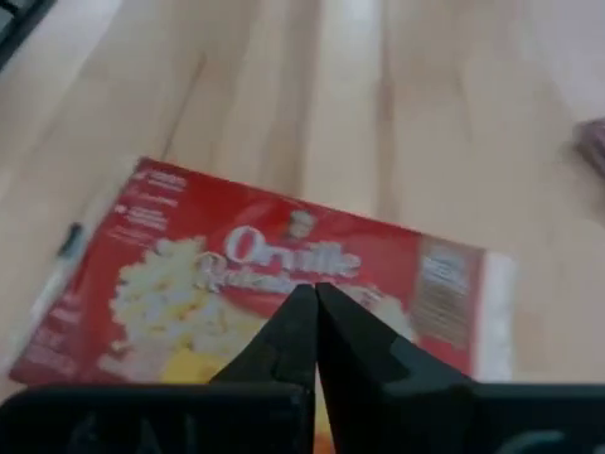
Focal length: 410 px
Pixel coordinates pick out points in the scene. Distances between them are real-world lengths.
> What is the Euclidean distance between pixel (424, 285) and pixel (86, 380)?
12.8 cm.
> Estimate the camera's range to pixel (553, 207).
21.8 cm.
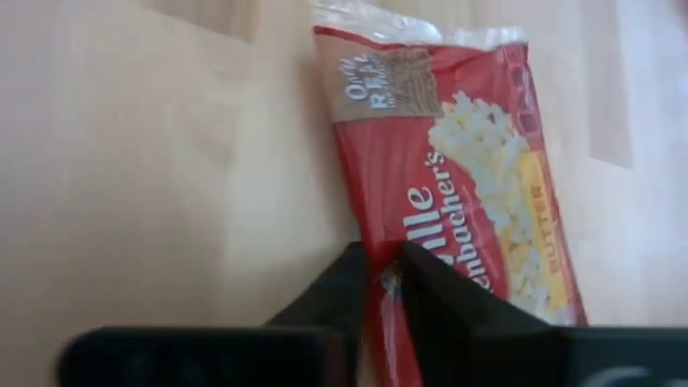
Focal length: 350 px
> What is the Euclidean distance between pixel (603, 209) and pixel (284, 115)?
18.8 cm.
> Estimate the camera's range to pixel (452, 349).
6.5 cm.
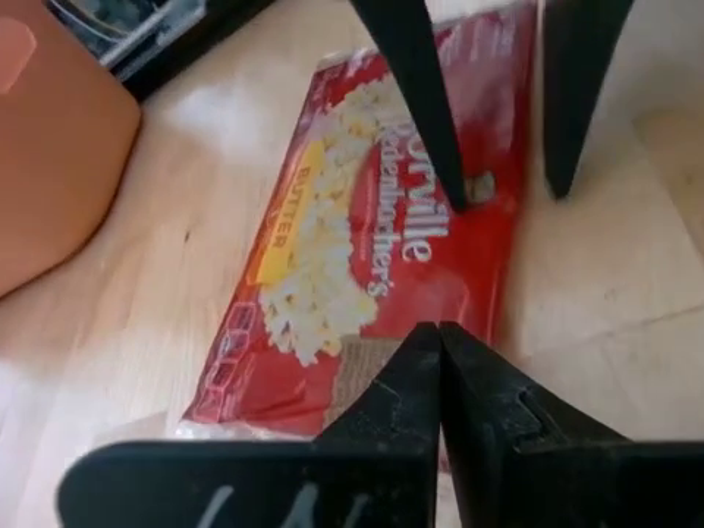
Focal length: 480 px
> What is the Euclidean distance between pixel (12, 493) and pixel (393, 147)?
21.2 cm.
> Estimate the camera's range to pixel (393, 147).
16.0 cm.
